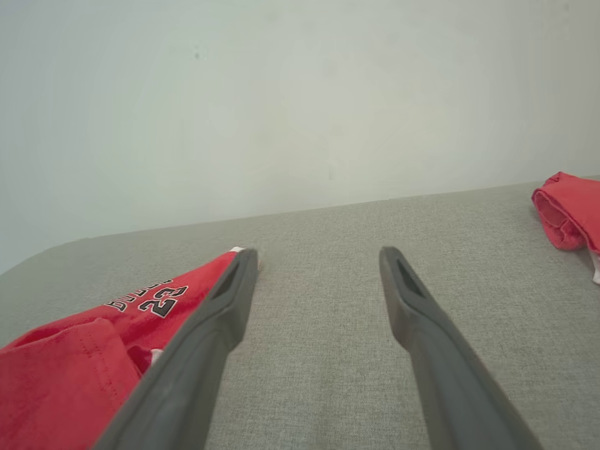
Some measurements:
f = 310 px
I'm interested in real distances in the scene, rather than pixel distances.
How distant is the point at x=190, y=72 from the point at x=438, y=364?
Roughly 0.637m

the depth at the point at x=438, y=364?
Roughly 0.063m

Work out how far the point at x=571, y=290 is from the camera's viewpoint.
Roughly 0.203m

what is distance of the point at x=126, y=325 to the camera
Roughly 0.240m

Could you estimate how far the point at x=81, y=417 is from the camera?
Roughly 0.161m

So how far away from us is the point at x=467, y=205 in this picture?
Roughly 0.360m

